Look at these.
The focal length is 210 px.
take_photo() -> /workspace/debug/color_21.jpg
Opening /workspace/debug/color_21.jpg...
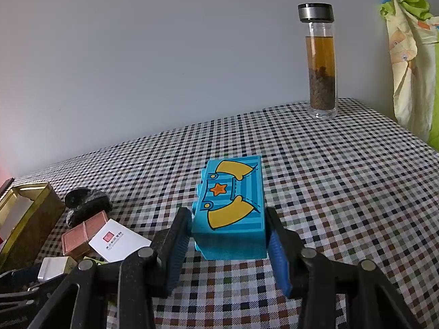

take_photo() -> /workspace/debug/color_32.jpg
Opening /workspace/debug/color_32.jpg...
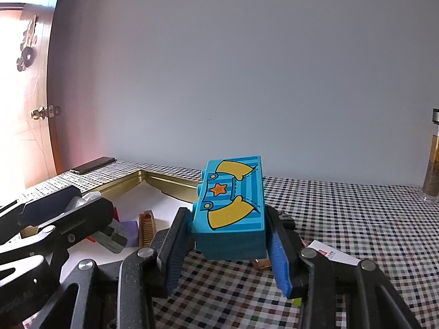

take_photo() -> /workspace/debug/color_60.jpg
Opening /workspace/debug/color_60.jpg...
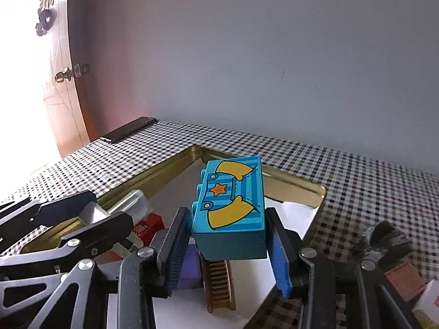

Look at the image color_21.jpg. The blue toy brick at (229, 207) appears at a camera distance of 10.7 cm.
